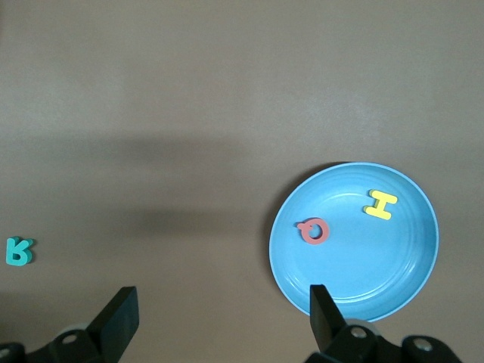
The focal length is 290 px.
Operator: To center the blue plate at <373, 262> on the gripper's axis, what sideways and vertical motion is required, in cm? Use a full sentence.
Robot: Aligning the claw with the blue plate at <373, 262> in the gripper's frame takes 17.3 cm to the right and 6.1 cm down.
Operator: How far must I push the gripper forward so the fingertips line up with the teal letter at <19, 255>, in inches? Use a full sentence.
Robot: The fingertips would draw even with the teal letter at <19, 255> after a forward move of 7.6 in.
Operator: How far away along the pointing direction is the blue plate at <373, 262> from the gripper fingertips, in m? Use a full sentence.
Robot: The remaining forward travel before the fingers are even with the blue plate at <373, 262> is 0.187 m.
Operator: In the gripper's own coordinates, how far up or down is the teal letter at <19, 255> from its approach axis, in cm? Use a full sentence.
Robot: For the arm to point straight at the teal letter at <19, 255>, its up/down shift in gripper coordinates is 5.3 cm down.
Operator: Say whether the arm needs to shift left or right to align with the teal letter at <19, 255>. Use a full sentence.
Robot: Compared with the jaws, the teal letter at <19, 255> is off to the left.
